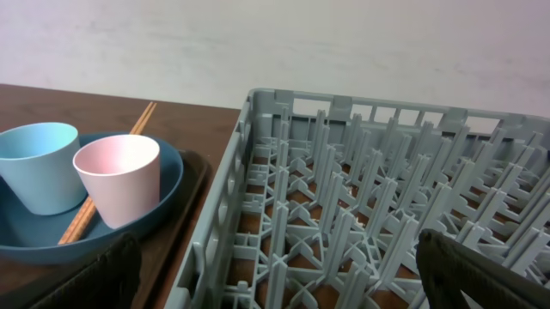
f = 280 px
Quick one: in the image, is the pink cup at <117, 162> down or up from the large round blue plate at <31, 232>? up
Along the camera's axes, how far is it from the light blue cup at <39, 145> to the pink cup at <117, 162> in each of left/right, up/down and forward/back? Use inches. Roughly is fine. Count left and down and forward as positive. (-4, 1, 0)
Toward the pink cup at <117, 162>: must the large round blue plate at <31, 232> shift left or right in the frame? right
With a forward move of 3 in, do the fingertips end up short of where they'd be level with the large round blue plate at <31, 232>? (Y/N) Y.
